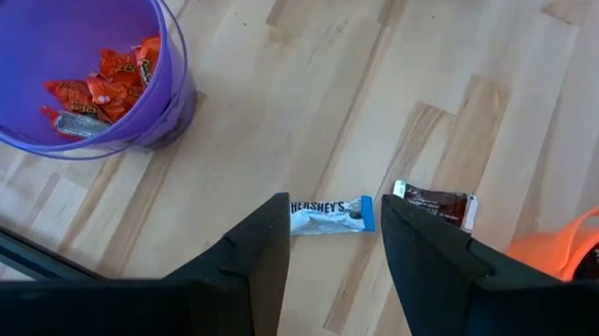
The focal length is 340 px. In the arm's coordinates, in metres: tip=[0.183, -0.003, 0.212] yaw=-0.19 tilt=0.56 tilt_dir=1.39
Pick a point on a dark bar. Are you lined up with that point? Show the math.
Dark bar: pixel (2, 245)
Where the gripper would land: (320, 217)
Error right in the picture ≈ -0.294 m
Error up in the picture ≈ -0.025 m
Picture right, in the arm's axes = (cos(yaw), sin(yaw)) = (cos(-0.19), sin(-0.19)) = (0.982, -0.189)
Picture up, in the arm's axes = (-sin(yaw), cos(yaw)) = (0.189, 0.982)
Move = error right × picture right + error up × picture up = -0.294 × (0.982, -0.189) + (-0.025) × (0.189, 0.982) = (-0.293, 0.031) m
Goal = tip + move = (0.183, -0.003) + (-0.293, 0.031) = (-0.110, 0.028) m
Length of the move = √((-0.293)² + 0.031²) = 0.295 m
Lined up (within 0.02 m)? 0.295 ≥ 0.02, so no
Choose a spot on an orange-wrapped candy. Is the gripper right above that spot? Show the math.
Orange-wrapped candy: pixel (68, 91)
Where the gripper would land: (320, 217)
Error right in the picture ≈ -0.222 m
Error up in the picture ≈ 0.110 m
Picture right, in the arm's axes = (cos(yaw), sin(yaw)) = (cos(-0.19), sin(-0.19)) = (0.982, -0.189)
Picture up, in the arm's axes = (-sin(yaw), cos(yaw)) = (0.189, 0.982)
Move = error right × picture right + error up × picture up = -0.222 × (0.982, -0.189) + 0.110 × (0.189, 0.982) = (-0.197, 0.150) m
Goal = tip + move = (0.183, -0.003) + (-0.197, 0.150) = (-0.014, 0.147) m
Length of the move = √((-0.197)² + 0.150²) = 0.248 m
Lined up (within 0.02 m)? 0.248 ≥ 0.02, so no
